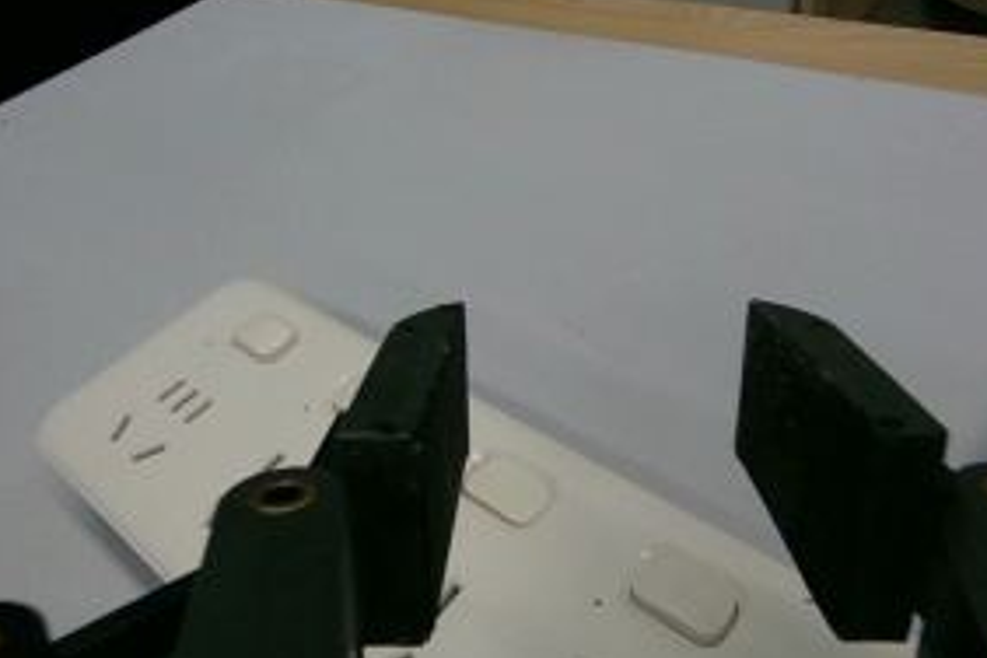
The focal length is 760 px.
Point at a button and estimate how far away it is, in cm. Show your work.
Pixel: (684, 593)
Endpoints: (641, 566), (733, 624)
Span in pixels = sqrt((733 - 641)**2 + (624 - 566)**2) = 109 px
True span ~ 1.8 cm
Distance from the camera = focal length * true span / span in pixels = 760 * 1.8 / 109 = 12.6 cm
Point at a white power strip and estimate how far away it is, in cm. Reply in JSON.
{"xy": [628, 628], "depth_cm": 13.1}
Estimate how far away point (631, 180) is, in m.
0.279
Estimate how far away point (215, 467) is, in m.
0.170
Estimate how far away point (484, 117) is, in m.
0.327
